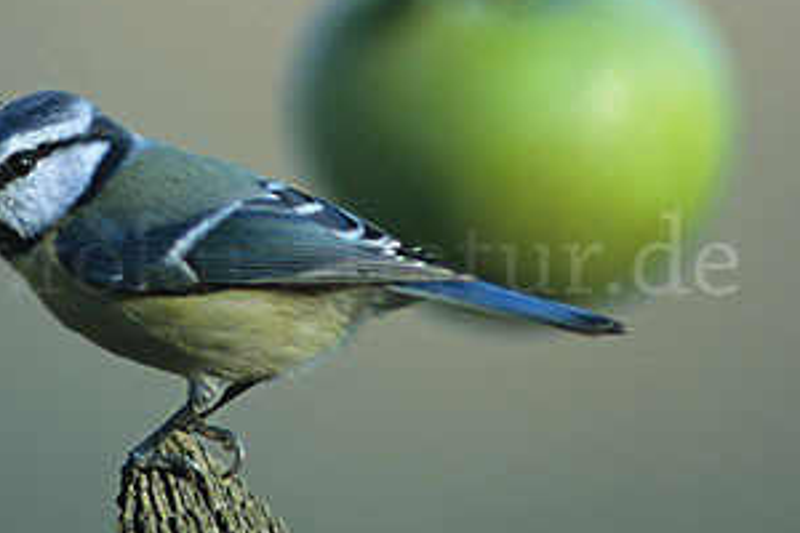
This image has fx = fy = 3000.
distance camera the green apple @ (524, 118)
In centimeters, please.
The green apple @ (524, 118) sits about 57 centimetres away.

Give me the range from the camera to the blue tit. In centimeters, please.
43 centimetres or so.

